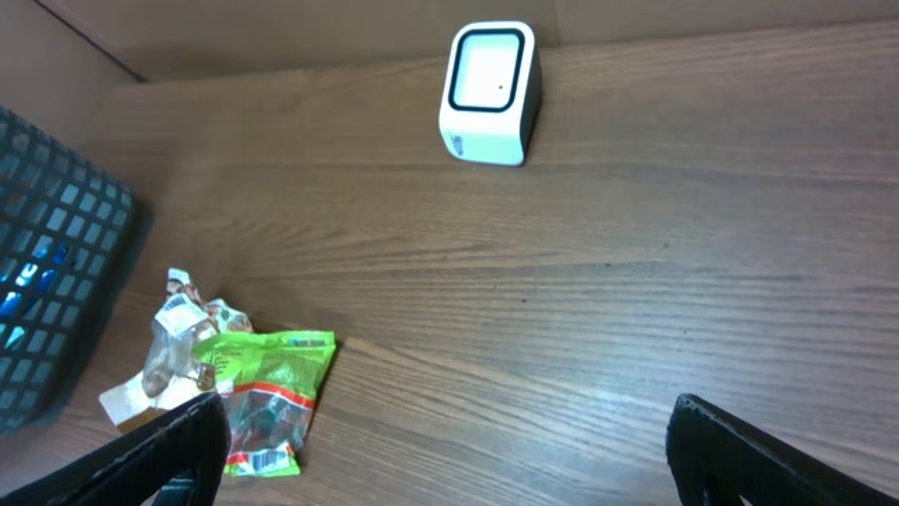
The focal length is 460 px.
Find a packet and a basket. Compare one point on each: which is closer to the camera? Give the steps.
Packet: pixel (270, 364), depth: about 46.9 cm
Basket: pixel (66, 212), depth: about 56.8 cm
Compare the depths: 46.9 < 56.8
Answer: packet
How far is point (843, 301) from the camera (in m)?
0.346
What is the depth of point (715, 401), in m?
0.351
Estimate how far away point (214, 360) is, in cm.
48.0
